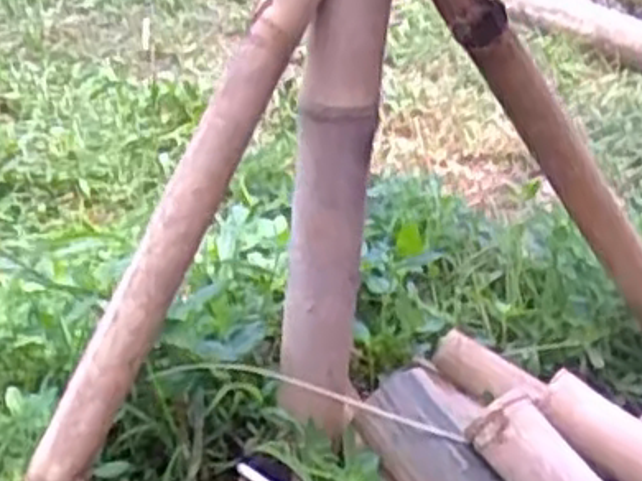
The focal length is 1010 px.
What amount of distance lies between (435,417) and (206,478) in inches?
8.21

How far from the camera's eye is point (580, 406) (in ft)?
2.673

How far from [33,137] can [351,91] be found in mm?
601

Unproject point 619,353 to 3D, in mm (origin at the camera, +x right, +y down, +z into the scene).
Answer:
(298, 112, 1018)

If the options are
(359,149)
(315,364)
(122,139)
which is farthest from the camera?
(122,139)

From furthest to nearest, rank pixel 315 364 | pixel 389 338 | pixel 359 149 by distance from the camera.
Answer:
1. pixel 389 338
2. pixel 315 364
3. pixel 359 149

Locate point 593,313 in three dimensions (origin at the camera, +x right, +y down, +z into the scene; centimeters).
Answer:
(25.5, 6.8, 95.3)

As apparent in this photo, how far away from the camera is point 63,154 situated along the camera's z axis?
1.153 m

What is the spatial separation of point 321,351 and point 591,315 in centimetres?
29.5

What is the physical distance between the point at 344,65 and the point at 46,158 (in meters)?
0.546

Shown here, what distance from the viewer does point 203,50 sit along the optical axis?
1.508m

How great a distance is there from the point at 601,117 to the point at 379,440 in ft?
2.758

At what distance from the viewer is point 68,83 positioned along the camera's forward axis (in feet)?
4.416

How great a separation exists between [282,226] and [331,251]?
66 millimetres

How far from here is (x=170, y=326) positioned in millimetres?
697

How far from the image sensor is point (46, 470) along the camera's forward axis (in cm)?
67.8

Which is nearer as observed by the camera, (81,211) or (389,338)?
(389,338)

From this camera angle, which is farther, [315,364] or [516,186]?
[516,186]

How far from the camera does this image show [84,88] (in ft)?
4.413

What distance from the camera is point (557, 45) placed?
1664 millimetres

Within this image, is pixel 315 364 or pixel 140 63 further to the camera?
pixel 140 63

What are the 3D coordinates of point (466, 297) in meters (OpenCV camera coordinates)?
(0.148, 0.057, 1.030)

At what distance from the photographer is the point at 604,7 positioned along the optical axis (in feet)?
5.917
